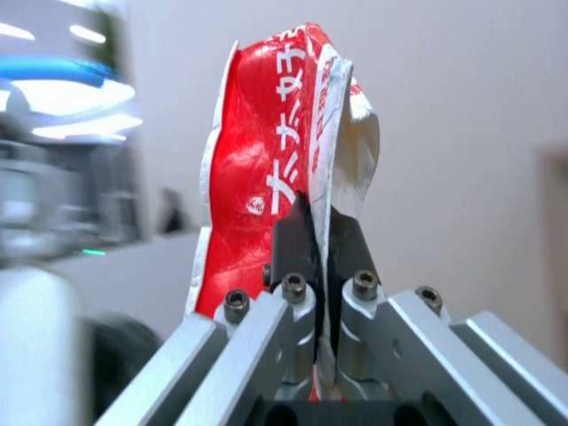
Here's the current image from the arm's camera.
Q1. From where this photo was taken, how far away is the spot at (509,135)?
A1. Around 61.6 cm.

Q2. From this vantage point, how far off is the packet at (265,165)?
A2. Roughly 15.9 cm from the viewpoint.

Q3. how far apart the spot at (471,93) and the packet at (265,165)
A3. It comes to 69.0 cm.

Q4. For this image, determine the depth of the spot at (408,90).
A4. I'd estimate 76.3 cm.

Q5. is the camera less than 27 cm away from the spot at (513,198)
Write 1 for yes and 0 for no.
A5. 0

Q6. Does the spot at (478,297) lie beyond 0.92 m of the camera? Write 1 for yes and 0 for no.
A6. 0

